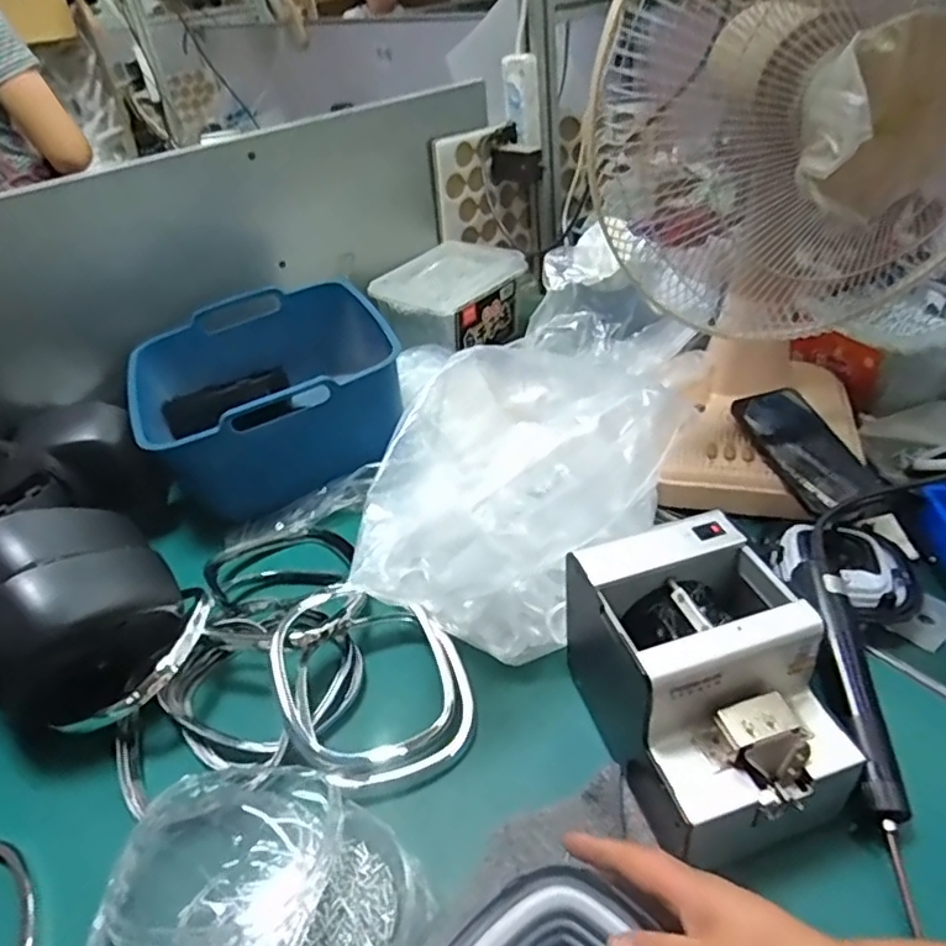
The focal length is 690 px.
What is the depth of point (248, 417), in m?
0.77
